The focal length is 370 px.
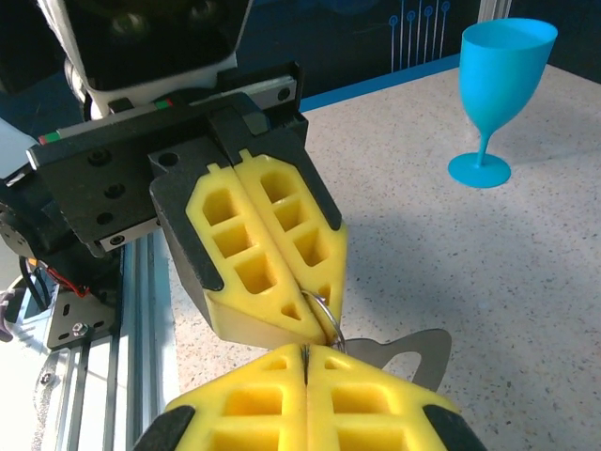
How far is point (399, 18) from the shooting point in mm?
683

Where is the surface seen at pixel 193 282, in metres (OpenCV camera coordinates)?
(-0.033, 0.016, 0.111)

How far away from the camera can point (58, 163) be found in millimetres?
109

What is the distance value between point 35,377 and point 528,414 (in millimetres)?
429

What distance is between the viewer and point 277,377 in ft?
0.243

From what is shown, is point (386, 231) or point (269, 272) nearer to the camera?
point (269, 272)

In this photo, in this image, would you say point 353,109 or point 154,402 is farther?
point 353,109

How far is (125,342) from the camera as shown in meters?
0.363

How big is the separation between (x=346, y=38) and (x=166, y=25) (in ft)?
2.155

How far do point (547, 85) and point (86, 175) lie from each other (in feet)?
2.357

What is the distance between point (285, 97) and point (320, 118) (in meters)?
0.499

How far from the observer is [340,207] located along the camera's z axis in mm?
461

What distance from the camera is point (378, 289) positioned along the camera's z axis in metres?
0.365

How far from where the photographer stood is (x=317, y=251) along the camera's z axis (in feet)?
0.401

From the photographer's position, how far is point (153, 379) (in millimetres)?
335

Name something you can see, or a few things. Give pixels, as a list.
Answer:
- flat silver plate (413, 349)

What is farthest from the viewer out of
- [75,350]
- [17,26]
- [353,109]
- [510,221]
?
[353,109]

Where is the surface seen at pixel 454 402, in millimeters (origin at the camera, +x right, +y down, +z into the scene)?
(117, 133, 280)
